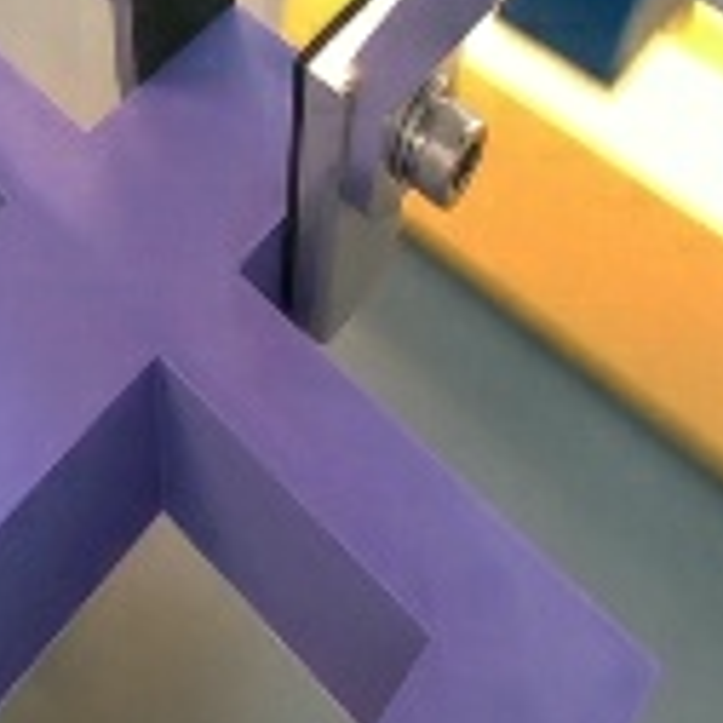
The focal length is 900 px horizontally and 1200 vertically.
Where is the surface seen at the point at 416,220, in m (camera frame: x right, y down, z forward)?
(0.016, -0.034, 0.293)

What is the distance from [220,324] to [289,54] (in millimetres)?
48

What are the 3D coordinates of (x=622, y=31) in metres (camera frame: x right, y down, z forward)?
(0.067, -0.065, 0.251)

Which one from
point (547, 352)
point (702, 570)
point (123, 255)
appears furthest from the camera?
point (547, 352)

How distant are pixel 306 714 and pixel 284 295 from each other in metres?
0.085

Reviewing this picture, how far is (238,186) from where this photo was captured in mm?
140

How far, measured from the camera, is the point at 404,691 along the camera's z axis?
0.105m

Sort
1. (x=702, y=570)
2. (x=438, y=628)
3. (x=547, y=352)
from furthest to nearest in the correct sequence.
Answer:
(x=547, y=352), (x=702, y=570), (x=438, y=628)

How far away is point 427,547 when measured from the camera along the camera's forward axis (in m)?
0.114

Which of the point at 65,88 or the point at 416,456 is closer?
the point at 416,456

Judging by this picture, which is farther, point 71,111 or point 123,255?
point 71,111

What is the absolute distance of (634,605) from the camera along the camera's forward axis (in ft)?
0.785

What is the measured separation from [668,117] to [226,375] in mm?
179

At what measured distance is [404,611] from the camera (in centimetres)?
11.0

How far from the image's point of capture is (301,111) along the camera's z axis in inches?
4.92

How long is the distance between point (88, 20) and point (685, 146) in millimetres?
206

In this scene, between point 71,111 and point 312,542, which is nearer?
point 312,542

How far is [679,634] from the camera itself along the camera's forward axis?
238 millimetres

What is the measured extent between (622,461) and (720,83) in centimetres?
8.6

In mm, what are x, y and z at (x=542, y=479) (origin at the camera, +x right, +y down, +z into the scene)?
(48, 24, 255)

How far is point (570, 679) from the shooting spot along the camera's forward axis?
109 millimetres

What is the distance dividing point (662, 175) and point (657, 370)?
44 mm

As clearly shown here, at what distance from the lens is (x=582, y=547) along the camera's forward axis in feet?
0.805
